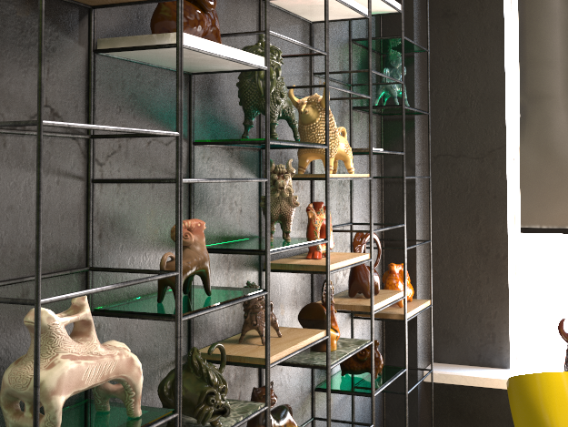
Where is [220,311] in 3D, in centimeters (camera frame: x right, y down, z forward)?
(-21, 32, 274)

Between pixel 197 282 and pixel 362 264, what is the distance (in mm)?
1128

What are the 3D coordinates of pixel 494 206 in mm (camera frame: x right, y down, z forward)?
(1167, -40, 4427)

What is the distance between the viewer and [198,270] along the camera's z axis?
7.37ft

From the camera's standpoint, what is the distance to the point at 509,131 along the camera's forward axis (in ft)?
14.7

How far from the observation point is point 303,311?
3102mm

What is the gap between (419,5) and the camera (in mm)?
4366

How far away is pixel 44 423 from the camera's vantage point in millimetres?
1692

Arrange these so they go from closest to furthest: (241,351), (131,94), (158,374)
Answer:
1. (131,94)
2. (158,374)
3. (241,351)

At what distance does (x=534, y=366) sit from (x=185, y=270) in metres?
2.92

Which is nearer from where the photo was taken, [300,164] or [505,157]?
[300,164]

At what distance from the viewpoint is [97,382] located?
1816mm

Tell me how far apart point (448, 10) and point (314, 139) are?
1.90m

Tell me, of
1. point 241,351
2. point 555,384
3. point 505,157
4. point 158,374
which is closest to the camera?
point 158,374

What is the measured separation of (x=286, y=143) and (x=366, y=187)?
1.63 metres

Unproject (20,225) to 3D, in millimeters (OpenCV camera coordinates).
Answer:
(-601, 25, 1872)

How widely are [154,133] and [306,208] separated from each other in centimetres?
127

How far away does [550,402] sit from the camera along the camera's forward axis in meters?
2.97

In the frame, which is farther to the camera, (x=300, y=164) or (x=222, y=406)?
(x=300, y=164)

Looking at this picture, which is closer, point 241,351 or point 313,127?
point 241,351

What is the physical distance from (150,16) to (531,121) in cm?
266

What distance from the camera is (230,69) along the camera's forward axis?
2441 millimetres

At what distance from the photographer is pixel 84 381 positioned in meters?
1.77
